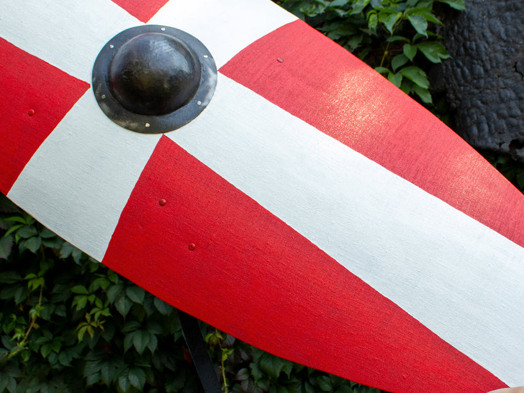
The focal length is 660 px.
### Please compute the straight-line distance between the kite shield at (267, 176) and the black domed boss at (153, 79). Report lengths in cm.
about 17.5 cm

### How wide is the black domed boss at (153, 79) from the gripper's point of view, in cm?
about 15.1 cm

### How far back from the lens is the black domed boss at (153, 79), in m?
about 0.766 m

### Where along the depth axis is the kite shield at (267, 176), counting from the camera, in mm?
about 793 mm

